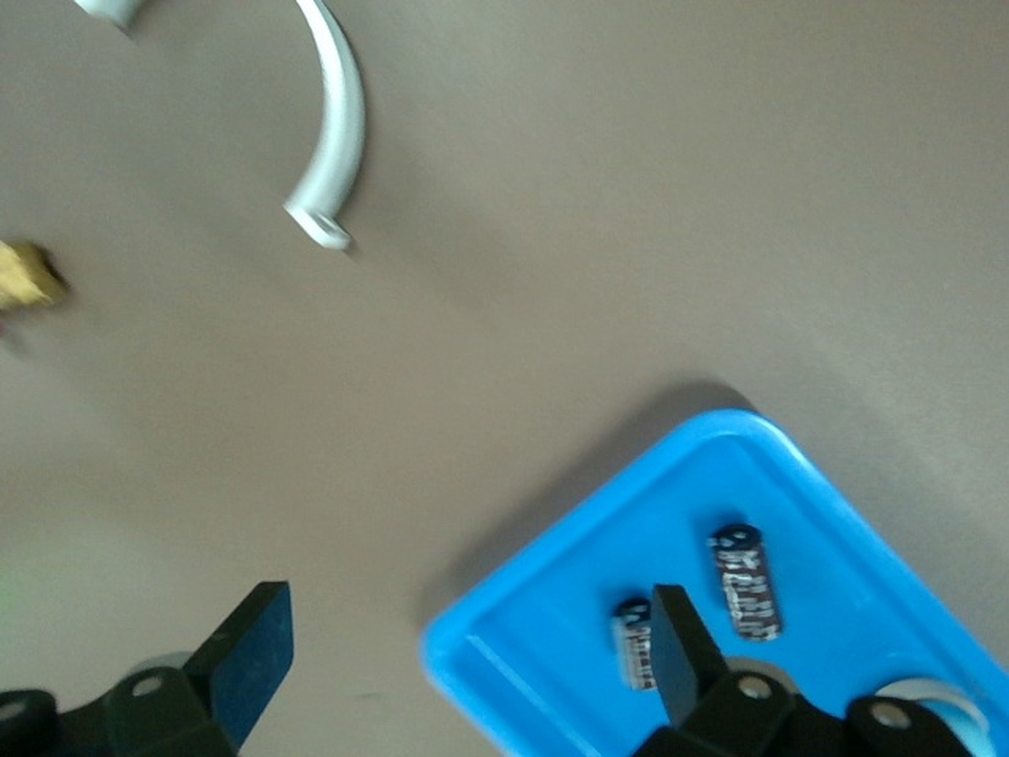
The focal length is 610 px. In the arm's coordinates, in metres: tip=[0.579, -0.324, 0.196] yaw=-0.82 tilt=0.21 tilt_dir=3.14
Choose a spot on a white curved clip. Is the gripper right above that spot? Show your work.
White curved clip: pixel (320, 193)
Going straight down, the gripper lands at: (542, 408)
Offset right in the picture ≈ -0.115 m
Offset up in the picture ≈ 0.123 m
Picture right, in the arm's axes = (cos(yaw), sin(yaw)) = (cos(-0.82), sin(-0.82)) = (0.682, -0.731)
Picture up, in the arm's axes = (-sin(yaw), cos(yaw)) = (0.731, 0.682)
Move = offset right × picture right + offset up × picture up = -0.115 × (0.682, -0.731) + 0.123 × (0.731, 0.682) = (0.011, 0.168) m
Goal = tip + move = (0.579, -0.324) + (0.011, 0.168) = (0.590, -0.156) m
Length of the move = √(0.011² + 0.168²) = 0.168 m
Lined up (within 0.02 m)? 0.168 ≥ 0.02, so no
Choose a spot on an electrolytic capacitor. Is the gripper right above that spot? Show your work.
Electrolytic capacitor: pixel (737, 544)
Going straight down, the gripper lands at: (542, 408)
Offset right in the picture ≈ 0.110 m
Offset up in the picture ≈ -0.067 m
Picture right, in the arm's axes = (cos(yaw), sin(yaw)) = (cos(-0.82), sin(-0.82)) = (0.682, -0.731)
Picture up, in the arm's axes = (-sin(yaw), cos(yaw)) = (0.731, 0.682)
Move = offset right × picture right + offset up × picture up = 0.110 × (0.682, -0.731) + (-0.067) × (0.731, 0.682) = (0.026, -0.126) m
Goal = tip + move = (0.579, -0.324) + (0.026, -0.126) = (0.605, -0.450) m
Length of the move = √(0.026² + (-0.126)²) = 0.129 m
Lined up (within 0.02 m)? 0.129 ≥ 0.02, so no
